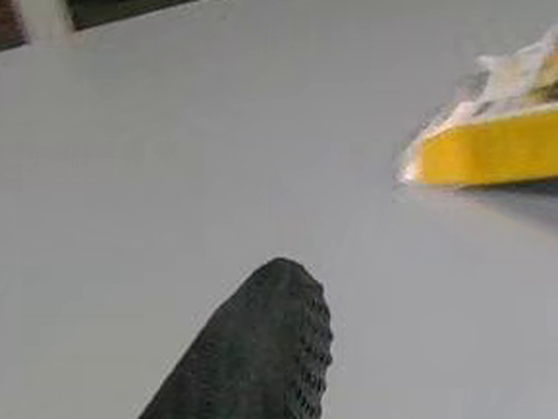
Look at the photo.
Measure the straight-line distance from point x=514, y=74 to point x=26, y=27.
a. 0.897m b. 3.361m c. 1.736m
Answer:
a. 0.897m
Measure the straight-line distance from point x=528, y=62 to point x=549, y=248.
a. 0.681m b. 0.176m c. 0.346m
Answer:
b. 0.176m
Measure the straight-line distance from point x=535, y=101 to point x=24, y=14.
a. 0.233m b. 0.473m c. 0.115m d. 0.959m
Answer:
d. 0.959m
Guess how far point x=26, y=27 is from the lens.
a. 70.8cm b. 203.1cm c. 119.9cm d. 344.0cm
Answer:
c. 119.9cm
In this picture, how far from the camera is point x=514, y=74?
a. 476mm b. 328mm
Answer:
a. 476mm
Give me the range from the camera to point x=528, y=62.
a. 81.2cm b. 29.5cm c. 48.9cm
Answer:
c. 48.9cm
